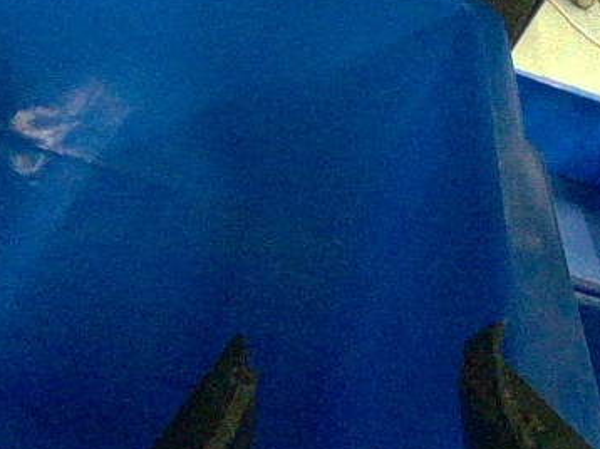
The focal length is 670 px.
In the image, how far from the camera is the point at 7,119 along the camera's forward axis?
0.38 metres

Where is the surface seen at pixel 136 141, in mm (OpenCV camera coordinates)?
(-93, -47, 379)

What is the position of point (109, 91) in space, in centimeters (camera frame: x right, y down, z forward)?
(-10.3, -7.2, 36.0)

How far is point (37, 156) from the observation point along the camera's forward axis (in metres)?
0.39

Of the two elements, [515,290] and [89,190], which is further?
[89,190]

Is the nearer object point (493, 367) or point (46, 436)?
point (493, 367)

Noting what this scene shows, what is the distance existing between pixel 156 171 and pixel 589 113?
33.94 inches

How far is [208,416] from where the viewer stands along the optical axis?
0.08 meters

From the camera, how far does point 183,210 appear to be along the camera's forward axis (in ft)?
1.27

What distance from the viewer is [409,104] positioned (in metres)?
0.33

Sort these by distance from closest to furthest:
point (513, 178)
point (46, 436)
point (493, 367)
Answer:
point (493, 367) < point (513, 178) < point (46, 436)

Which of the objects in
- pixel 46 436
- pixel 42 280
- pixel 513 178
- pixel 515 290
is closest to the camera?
pixel 515 290

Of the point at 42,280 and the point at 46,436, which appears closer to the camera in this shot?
the point at 46,436

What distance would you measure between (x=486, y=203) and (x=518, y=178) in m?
0.01

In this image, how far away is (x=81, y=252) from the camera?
35.4 centimetres

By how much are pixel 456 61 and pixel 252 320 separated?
166 mm

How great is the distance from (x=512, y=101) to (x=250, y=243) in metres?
0.18

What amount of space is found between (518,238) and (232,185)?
219mm

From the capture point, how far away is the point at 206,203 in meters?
0.40

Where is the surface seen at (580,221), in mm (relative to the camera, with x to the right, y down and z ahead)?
(437, -5, 1045)

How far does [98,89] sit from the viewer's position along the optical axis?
361 millimetres

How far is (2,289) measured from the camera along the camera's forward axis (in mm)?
329

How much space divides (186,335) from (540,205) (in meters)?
0.19
